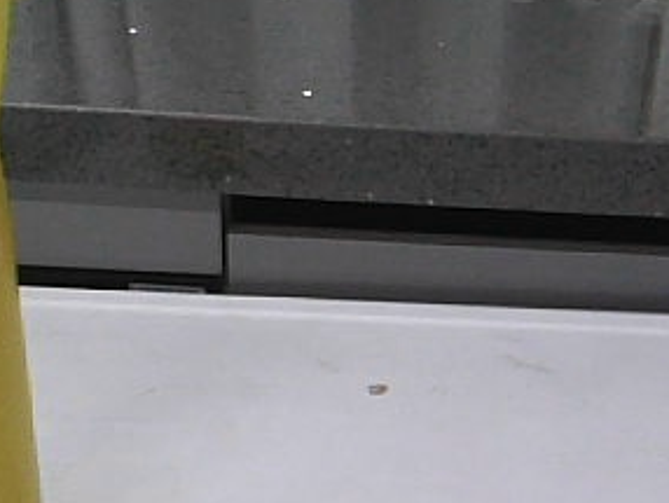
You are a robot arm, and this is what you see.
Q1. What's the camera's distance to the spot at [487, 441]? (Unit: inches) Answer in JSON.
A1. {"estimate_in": 18.8}

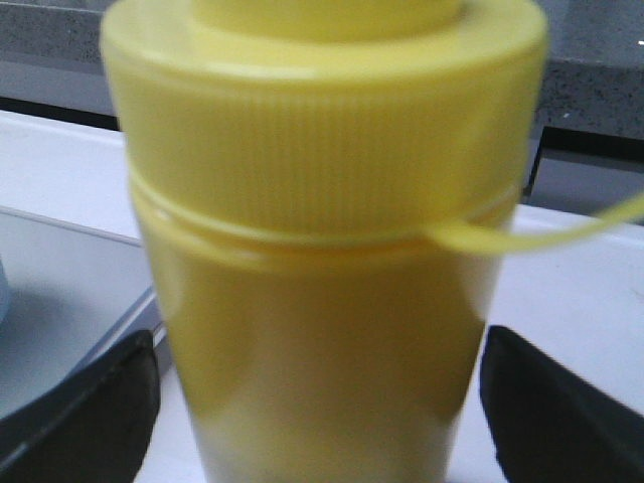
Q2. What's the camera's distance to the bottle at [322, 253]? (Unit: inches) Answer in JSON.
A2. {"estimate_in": 2.8}

